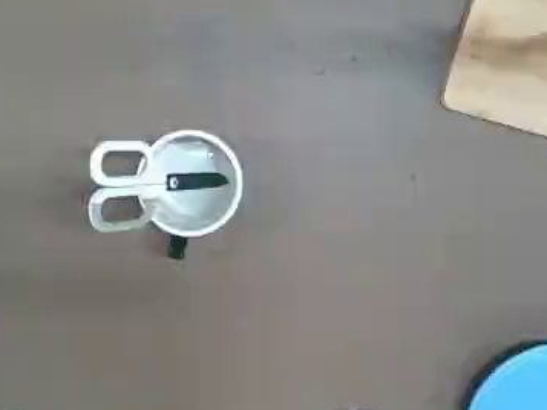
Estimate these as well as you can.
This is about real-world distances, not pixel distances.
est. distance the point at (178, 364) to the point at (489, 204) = 38 cm
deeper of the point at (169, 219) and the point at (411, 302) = The point at (411, 302)
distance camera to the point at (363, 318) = 66 cm
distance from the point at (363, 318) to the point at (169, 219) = 25 cm
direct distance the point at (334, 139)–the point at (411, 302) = 20 cm
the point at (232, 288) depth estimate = 64 cm
